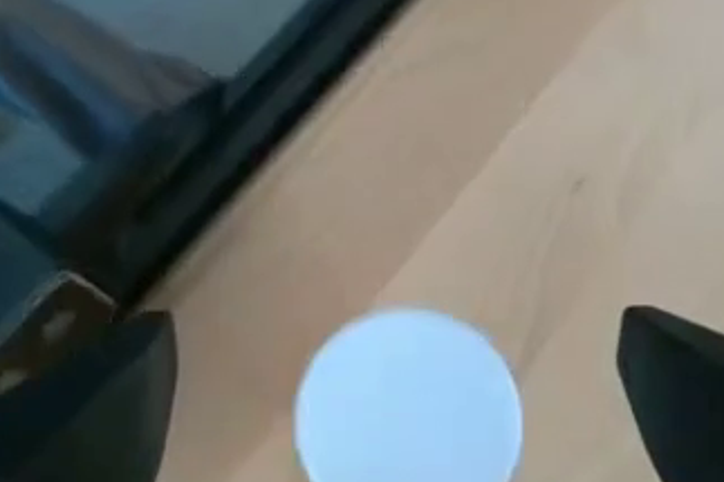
depth to the white cap (millimeters) ... 144
Cam view up-or-down from the gripper's centerline for the white cap ... down
